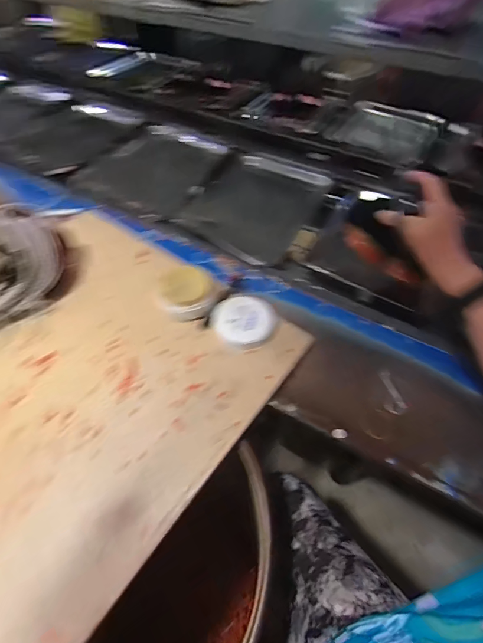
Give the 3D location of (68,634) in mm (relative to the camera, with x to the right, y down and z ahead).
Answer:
(-184, 332, 381)

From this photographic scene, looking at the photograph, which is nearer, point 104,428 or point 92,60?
point 104,428

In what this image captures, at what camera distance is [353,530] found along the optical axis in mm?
1011

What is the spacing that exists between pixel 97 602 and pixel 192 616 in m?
0.447

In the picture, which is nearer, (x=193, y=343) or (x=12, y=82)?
(x=193, y=343)

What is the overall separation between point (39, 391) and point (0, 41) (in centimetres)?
189.6

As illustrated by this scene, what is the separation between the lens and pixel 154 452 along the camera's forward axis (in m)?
0.509

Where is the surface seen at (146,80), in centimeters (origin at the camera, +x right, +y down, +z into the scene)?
(-36.3, -92.3, 137.7)

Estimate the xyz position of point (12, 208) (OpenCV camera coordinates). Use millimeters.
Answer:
(-436, -215, 685)

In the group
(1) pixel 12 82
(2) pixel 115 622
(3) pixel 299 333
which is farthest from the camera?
(1) pixel 12 82

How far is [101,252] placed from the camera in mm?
778

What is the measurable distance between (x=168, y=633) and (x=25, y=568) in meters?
0.451

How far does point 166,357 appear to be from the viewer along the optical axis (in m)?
0.598

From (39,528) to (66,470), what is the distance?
0.070 meters

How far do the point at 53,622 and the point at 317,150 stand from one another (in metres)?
1.207

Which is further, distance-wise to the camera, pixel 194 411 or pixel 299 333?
pixel 299 333

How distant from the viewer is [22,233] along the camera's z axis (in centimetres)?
61.5

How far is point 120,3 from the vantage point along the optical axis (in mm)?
754

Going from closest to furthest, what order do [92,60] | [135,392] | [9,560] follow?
1. [9,560]
2. [135,392]
3. [92,60]

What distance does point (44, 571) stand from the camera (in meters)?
0.424

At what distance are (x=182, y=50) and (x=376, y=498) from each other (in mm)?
1851

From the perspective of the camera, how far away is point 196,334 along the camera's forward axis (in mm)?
614

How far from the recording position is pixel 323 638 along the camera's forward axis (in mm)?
444
